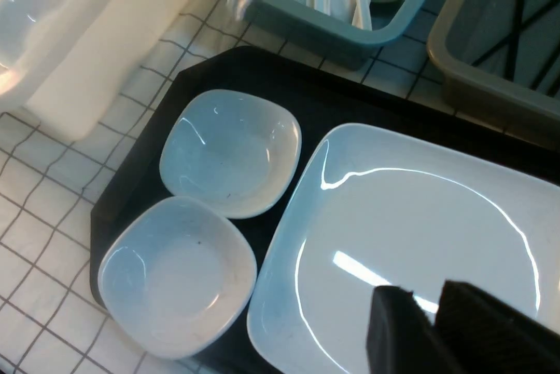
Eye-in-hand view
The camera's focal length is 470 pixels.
One statement says the dish at column 176, row 278 is right of the image centre; another says it is left. Which should be accepted, the first or the second?
the second
To move the dish at column 176, row 278 toward the frame edge it is already nearest, should the wrist yaw left or right?
right
